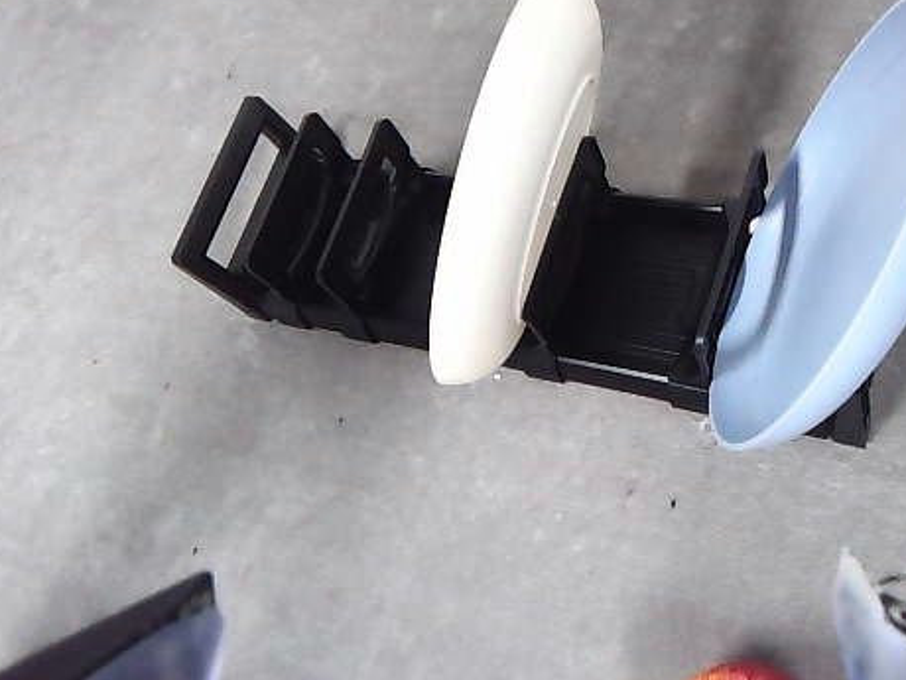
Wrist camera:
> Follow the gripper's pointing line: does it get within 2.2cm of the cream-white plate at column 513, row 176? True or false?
false
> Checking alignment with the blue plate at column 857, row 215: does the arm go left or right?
right
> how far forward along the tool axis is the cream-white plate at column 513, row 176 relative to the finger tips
239mm
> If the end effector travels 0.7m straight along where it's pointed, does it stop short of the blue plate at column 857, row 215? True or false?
false
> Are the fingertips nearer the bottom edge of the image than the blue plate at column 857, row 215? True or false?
true
